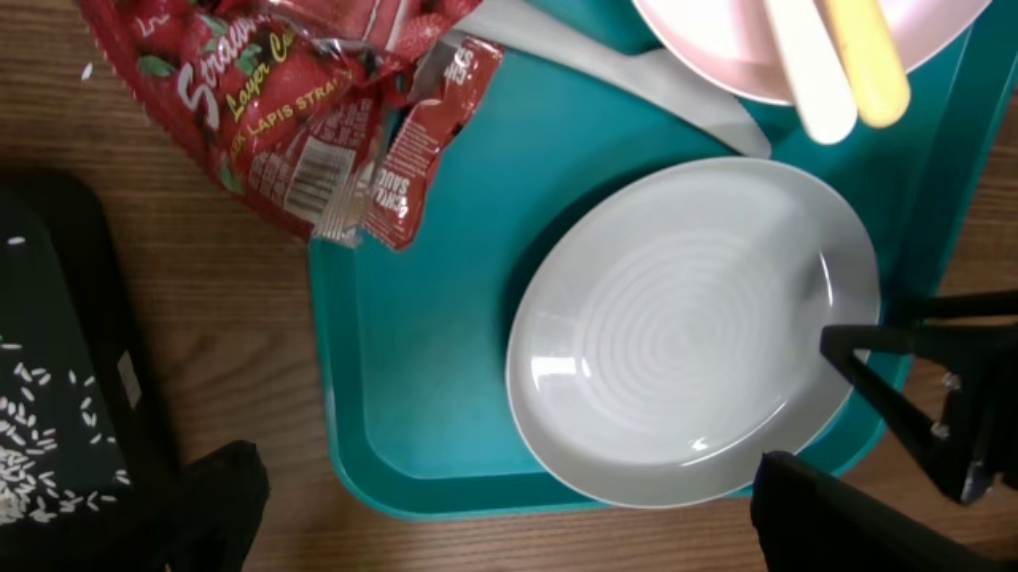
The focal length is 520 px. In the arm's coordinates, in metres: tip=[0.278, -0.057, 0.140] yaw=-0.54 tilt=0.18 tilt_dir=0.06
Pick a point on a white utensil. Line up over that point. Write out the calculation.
White utensil: at (818, 81)
Spot straight below the gripper: (460, 249)
Error right in the picture ≈ 0.134 m
Error up in the picture ≈ 0.071 m
Picture right, in the arm's axes = (cos(yaw), sin(yaw)) = (cos(-0.54), sin(-0.54)) = (0.858, -0.514)
Picture up, in the arm's axes = (-sin(yaw), cos(yaw)) = (0.514, 0.858)
Move = error right × picture right + error up × picture up = 0.134 × (0.858, -0.514) + 0.071 × (0.514, 0.858) = (0.151, -0.008) m
New position = tip + move = (0.278, -0.057) + (0.151, -0.008) = (0.429, -0.065) m
Distance to move = √(0.151² + (-0.008)²) = 0.151 m
Already lined up (within 0.02 m)? 0.151 ≥ 0.02, so no
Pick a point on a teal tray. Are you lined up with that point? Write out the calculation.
Teal tray: at (563, 140)
Spot straight below the gripper: (460, 249)
Error right in the picture ≈ 0.045 m
Error up in the picture ≈ 0.047 m
Picture right, in the arm's axes = (cos(yaw), sin(yaw)) = (cos(-0.54), sin(-0.54)) = (0.858, -0.514)
Picture up, in the arm's axes = (-sin(yaw), cos(yaw)) = (0.514, 0.858)
Move = error right × picture right + error up × picture up = 0.045 × (0.858, -0.514) + 0.047 × (0.514, 0.858) = (0.063, 0.017) m
New position = tip + move = (0.278, -0.057) + (0.063, 0.017) = (0.341, -0.040) m
Distance to move = √(0.063² + 0.017²) = 0.065 m
Lined up (within 0.02 m)? 0.065 ≥ 0.02, so no
